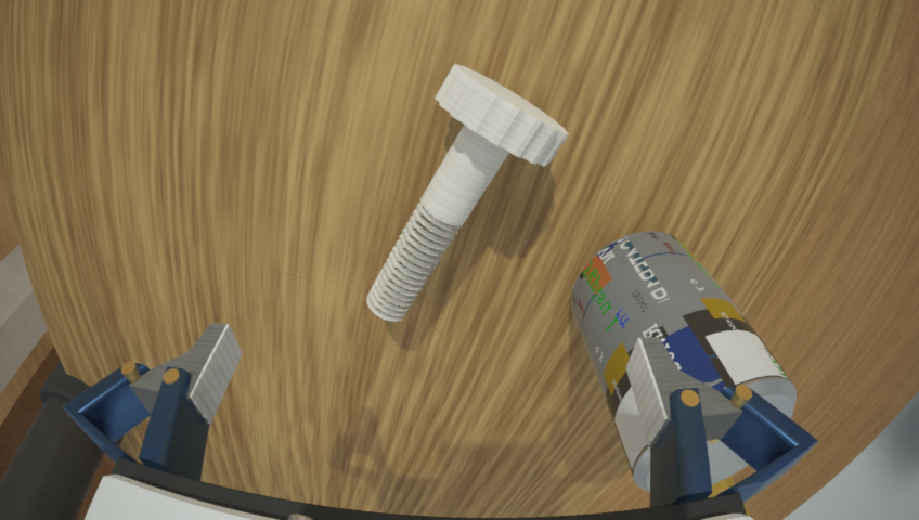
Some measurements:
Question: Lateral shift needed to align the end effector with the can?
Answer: 94 mm right

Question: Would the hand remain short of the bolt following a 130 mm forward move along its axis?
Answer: no

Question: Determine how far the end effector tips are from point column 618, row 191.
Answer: 135 mm

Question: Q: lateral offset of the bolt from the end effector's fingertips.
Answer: 7 mm right

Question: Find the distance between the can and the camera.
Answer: 147 mm

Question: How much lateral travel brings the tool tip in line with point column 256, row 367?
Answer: 121 mm left

